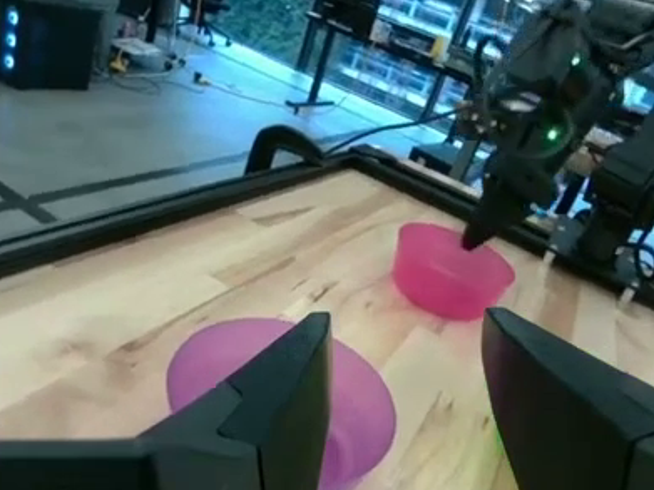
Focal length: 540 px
The breadth of the pink bowl at pixel [452, 278] is about 4.1 inches.
Looking through the camera, the pink bowl at pixel [452, 278] is about 18.9 inches away.
